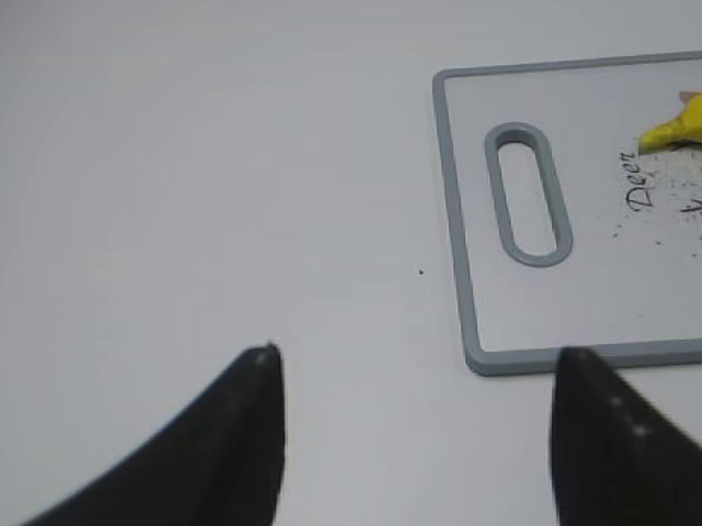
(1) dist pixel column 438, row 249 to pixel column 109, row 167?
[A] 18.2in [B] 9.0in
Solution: B
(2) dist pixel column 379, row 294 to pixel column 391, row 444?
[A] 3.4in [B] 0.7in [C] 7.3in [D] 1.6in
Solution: A
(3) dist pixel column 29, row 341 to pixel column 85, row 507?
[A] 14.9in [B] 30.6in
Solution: A
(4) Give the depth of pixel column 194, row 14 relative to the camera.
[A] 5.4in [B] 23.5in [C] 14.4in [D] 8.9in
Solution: B
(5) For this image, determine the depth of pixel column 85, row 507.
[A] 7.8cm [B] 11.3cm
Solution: A
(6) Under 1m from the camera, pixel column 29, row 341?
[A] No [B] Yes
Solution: B
